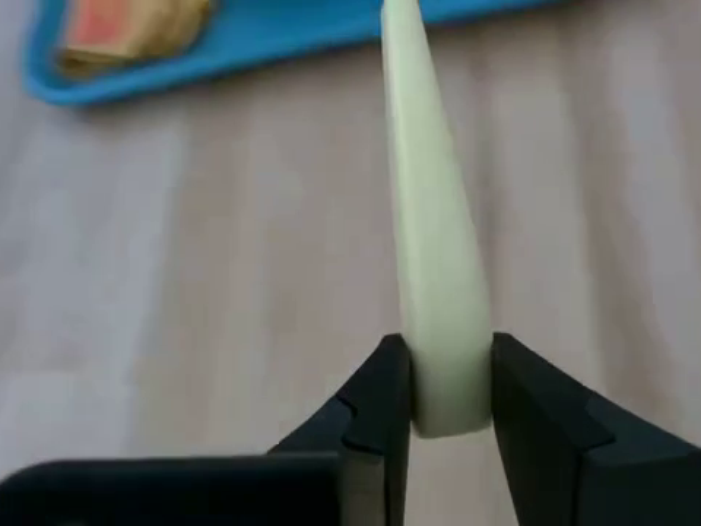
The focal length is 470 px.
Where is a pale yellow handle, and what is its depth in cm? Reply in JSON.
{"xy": [443, 279], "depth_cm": 10.6}
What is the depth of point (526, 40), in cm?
25.2
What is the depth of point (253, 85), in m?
0.30
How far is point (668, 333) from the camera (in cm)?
19.0
